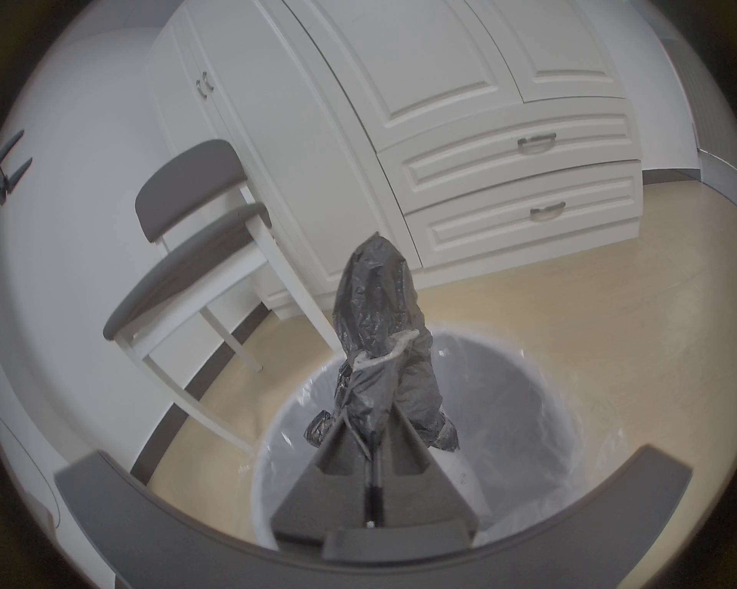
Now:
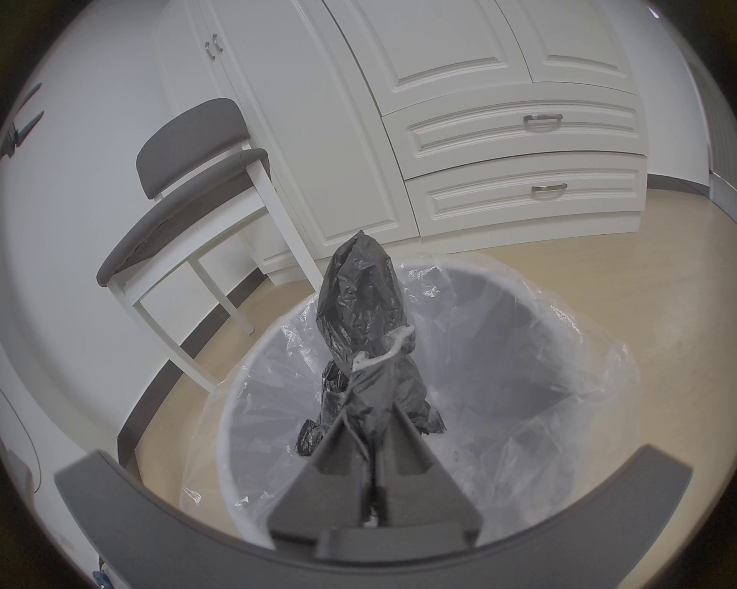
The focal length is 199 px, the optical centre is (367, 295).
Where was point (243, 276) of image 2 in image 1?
[247, 311]
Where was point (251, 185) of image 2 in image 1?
[252, 240]
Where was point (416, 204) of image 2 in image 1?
[416, 237]
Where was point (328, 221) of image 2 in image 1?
[330, 258]
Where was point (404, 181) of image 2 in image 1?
[403, 215]
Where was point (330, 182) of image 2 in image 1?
[330, 220]
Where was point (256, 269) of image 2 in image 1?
[260, 304]
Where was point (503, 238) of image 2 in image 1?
[506, 262]
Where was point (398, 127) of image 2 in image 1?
[394, 163]
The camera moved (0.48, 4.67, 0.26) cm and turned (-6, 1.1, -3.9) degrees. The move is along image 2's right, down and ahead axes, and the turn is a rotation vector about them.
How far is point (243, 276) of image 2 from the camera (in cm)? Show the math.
Same point in image 1: (247, 311)
Lens distortion: too large to triangulate
Depth ≈ 105.5 cm
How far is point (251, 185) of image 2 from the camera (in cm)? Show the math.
Same point in image 1: (252, 240)
Lens distortion: too large to triangulate
Depth ≈ 25.9 cm
